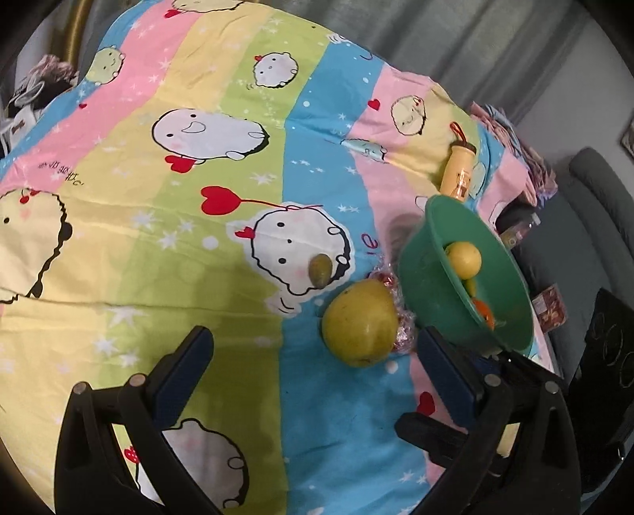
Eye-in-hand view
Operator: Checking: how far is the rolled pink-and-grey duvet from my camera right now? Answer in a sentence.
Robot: No rolled pink-and-grey duvet in view, so I can't say.
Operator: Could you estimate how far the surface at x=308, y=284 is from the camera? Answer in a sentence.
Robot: That's 20.1cm.
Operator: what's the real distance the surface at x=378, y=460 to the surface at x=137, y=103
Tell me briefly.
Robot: Just about 52.3cm.
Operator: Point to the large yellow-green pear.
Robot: x=359, y=323
